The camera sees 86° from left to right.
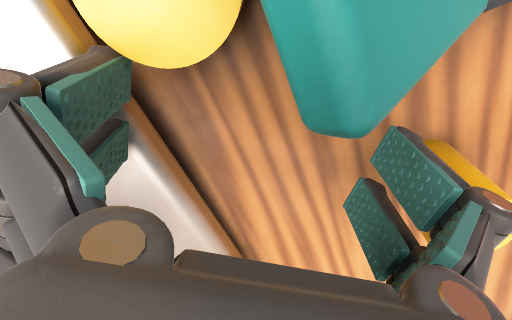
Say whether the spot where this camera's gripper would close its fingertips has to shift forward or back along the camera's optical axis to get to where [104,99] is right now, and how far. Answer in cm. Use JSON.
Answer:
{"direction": "back", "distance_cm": 3.5}

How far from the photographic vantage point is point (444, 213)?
0.304 ft

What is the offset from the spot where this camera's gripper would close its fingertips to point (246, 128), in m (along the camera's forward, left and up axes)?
(0.024, 0.005, 0.009)

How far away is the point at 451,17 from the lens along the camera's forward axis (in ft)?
0.23

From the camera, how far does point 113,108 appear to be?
0.10 m

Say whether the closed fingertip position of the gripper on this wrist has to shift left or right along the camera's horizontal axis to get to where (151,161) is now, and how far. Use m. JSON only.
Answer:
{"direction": "left", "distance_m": 0.052}

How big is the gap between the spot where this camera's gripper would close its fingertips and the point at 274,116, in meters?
0.03

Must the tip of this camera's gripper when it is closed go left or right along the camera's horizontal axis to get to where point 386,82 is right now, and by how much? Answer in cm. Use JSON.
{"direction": "right", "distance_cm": 2.7}

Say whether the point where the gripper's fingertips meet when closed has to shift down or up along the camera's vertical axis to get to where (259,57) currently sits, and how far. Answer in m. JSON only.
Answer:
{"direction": "up", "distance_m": 0.040}

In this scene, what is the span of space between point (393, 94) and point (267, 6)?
32mm

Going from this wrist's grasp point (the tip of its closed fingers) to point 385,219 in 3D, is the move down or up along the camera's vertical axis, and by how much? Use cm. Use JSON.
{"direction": "down", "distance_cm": 3.3}

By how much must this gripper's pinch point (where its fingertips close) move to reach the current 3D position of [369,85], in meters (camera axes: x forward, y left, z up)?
(-0.075, -0.023, 0.006)

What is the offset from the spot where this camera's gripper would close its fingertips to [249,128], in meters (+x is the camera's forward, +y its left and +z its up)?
(0.024, 0.003, 0.009)

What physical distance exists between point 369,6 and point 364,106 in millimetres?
18

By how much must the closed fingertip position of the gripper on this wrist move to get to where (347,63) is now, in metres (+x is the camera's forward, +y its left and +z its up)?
(-0.078, -0.017, 0.009)

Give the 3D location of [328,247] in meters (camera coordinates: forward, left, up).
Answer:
(0.208, -0.054, -0.066)

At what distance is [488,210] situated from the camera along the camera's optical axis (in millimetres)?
80

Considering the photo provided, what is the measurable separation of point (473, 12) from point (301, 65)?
62 mm

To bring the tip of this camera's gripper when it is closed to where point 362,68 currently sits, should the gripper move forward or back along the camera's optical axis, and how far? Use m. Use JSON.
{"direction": "back", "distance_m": 0.077}

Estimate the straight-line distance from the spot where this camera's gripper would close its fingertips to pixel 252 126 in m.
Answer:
0.03
